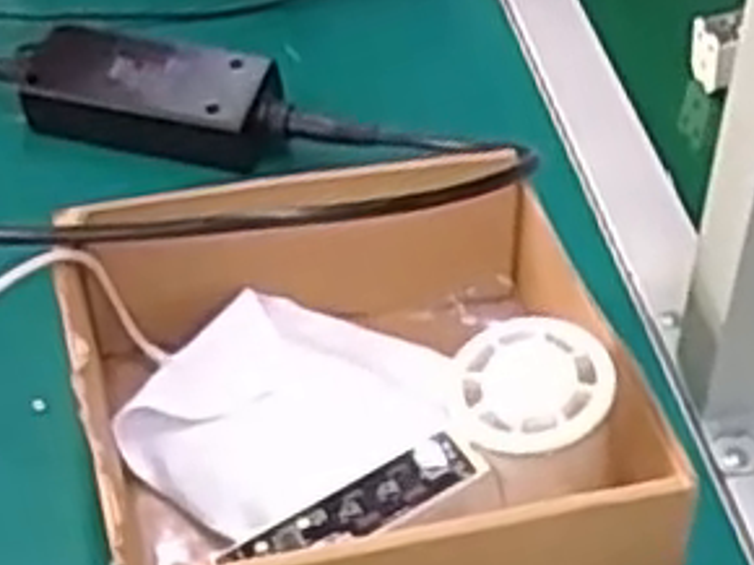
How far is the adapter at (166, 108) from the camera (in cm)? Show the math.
Edges: (17, 71), (285, 121)
True size ≈ 13.1 cm
Size in pixels = √((285 − 17)² + (121 − 71)²) = 273 px
Focal length ≈ 1460 px
Depth = focal length × true size ÷ size in pixels = 1460 × 13.1 ÷ 273 = 70.1 cm
